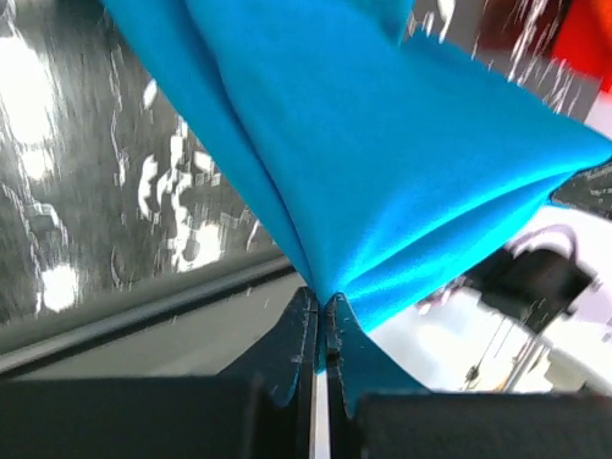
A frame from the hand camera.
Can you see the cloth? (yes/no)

yes

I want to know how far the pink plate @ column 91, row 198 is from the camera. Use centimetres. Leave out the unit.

no pink plate visible

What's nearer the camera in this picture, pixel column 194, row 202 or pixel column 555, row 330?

pixel column 194, row 202

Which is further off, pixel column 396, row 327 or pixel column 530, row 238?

pixel column 396, row 327

